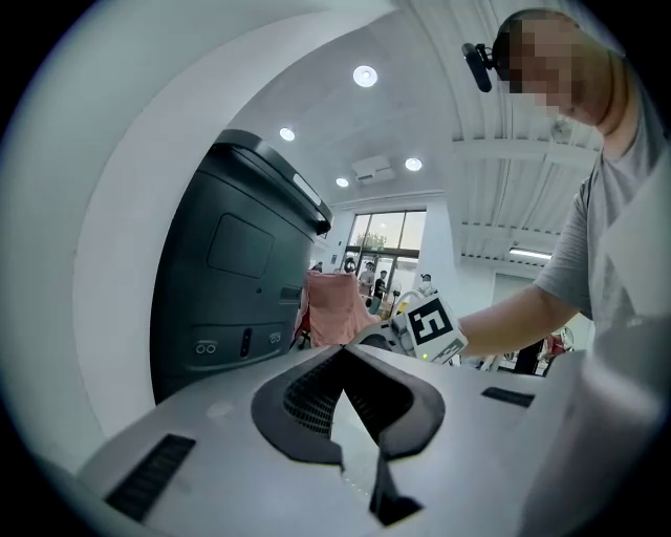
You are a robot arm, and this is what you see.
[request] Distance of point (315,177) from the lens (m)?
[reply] 6.241
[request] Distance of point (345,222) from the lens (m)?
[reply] 7.357
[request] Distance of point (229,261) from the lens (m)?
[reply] 0.313
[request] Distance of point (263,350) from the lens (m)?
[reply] 0.445
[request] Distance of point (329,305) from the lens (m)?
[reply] 1.083
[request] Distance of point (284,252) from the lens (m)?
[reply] 0.461
